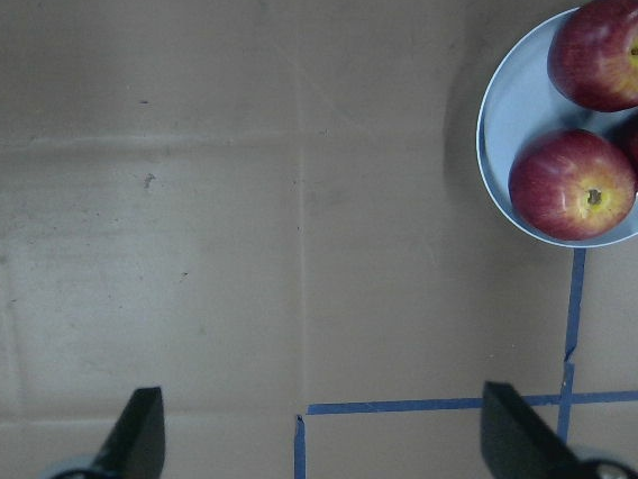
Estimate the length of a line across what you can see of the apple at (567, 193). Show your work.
Actual size ~ 7.6 cm
Edges: (548, 234), (597, 135)
Size in the image = sqrt((597 - 548)**2 + (234 - 135)**2) = 110 px
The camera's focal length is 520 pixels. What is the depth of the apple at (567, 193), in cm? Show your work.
Depth = focal length * actual size / size in the image = 520 * 7.6 / 110 = 35.9 cm
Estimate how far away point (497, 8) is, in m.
0.396
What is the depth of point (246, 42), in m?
0.398
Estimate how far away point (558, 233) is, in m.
0.376
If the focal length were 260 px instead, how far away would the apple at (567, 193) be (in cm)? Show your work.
Depth = focal length * actual size / size in the image = 260 * 7.6 / 110 = 18.0 cm
